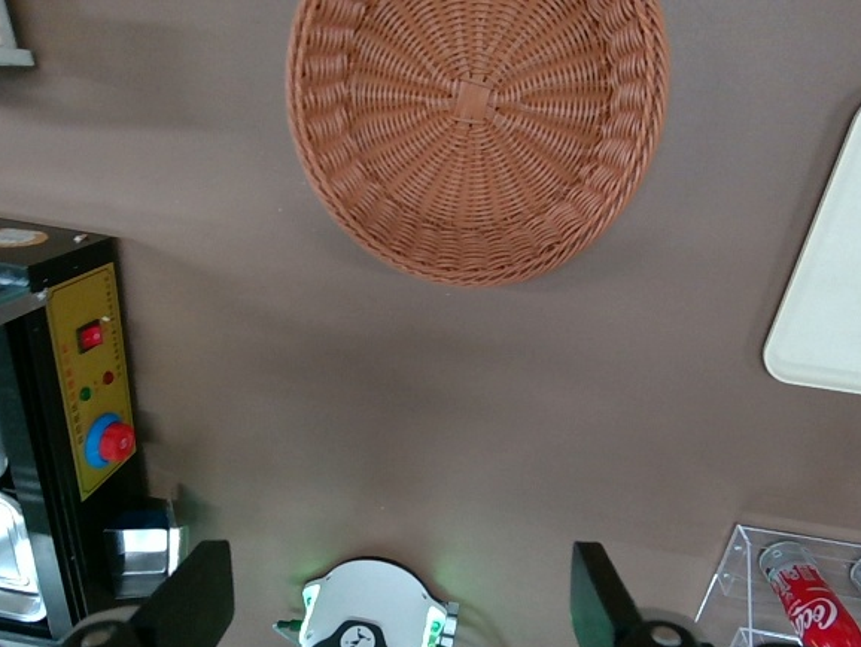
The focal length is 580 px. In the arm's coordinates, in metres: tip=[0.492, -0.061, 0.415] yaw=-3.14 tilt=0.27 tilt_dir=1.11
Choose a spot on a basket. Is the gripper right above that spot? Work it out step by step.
Basket: at (475, 125)
Spot straight below the gripper: (485, 255)
Error right in the image: about -0.013 m
Error up in the image: about 0.104 m
Image right, in the arm's axes = (cos(yaw), sin(yaw)) = (cos(-3.14), sin(-3.14)) = (-1.000, -0.002)
Image up, in the arm's axes = (-sin(yaw), cos(yaw)) = (0.002, -1.000)
Move = error right * image right + error up * image up = -0.013 * (-1.000, -0.002) + 0.104 * (0.002, -1.000) = (0.013, -0.104) m
New position = tip + move = (0.492, -0.061) + (0.013, -0.104) = (0.505, -0.165) m
Distance to move = sqrt(0.013^2 + (-0.104)^2) = 0.105 m
Lined up (within 0.02 m)? 0.105 >= 0.02, so no
